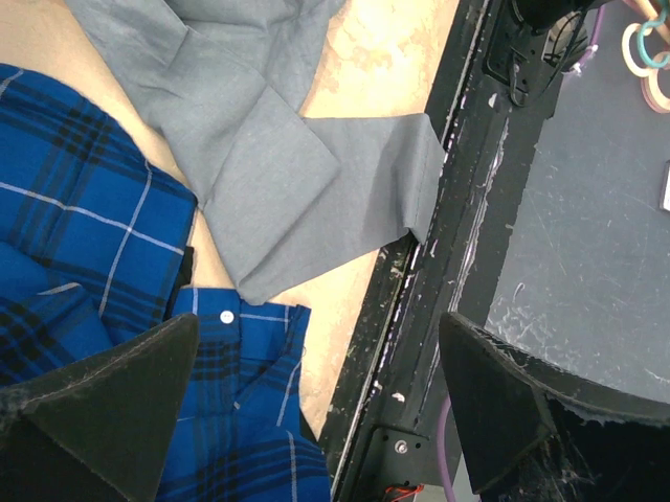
Input: What distance separates the grey shirt near (x=273, y=157) from the camera? In centimeters, please. Leave out the unit.
Output: 36.5
Input: What's the camera depth reading for the blue checked shirt near (x=84, y=241)? In centimeters, please. Leave out the unit.
Output: 31.3
Input: please estimate depth for point (x=539, y=355)
In centimeters, please. Leave out the unit.
Output: 48.6
Input: Work out how far the blue checked shirt near (x=84, y=241) is from the grey shirt near (x=273, y=157). In centimeters, please. Leave out the unit.
Output: 16.7
